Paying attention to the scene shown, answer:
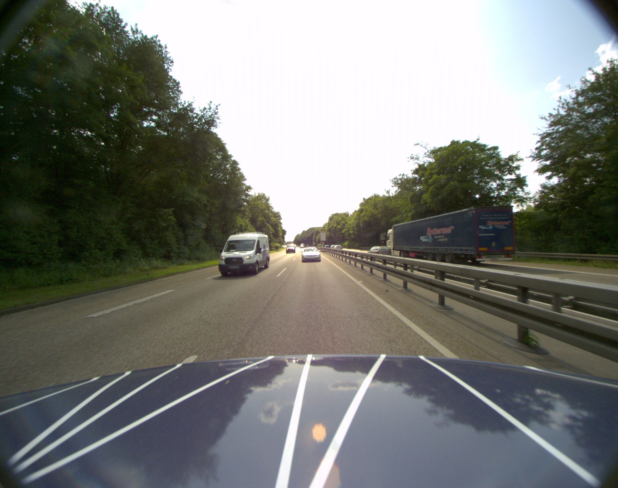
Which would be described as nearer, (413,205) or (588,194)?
(588,194)

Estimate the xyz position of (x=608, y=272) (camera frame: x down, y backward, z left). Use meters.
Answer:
(1.36, -11.49, -15.77)

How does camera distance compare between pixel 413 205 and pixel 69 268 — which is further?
pixel 413 205

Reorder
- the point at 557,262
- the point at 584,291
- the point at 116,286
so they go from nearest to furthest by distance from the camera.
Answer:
1. the point at 584,291
2. the point at 116,286
3. the point at 557,262

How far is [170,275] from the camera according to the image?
13157 mm

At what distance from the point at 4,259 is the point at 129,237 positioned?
715 cm

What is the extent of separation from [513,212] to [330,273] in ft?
36.7

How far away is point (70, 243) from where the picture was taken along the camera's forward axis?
38.4ft

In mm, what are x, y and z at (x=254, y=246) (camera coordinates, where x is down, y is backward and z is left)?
(34, -12411, 3176)

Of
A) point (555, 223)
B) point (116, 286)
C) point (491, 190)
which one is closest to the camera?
point (116, 286)

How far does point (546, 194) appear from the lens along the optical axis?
16408 millimetres

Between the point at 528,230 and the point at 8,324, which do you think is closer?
the point at 8,324

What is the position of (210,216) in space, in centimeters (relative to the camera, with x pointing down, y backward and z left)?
(-421, -3075, 1409)

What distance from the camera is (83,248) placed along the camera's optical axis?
13.0 metres

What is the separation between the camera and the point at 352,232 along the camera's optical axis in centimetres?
7108

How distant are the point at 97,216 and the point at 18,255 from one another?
183 inches

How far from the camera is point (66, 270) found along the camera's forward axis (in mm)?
10941

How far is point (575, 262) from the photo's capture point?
14.2 meters

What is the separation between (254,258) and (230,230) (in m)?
25.2

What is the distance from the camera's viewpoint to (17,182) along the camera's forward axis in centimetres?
889

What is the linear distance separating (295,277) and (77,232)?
39.5 ft

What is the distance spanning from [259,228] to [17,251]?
44453 millimetres

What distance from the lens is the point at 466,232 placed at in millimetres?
15057
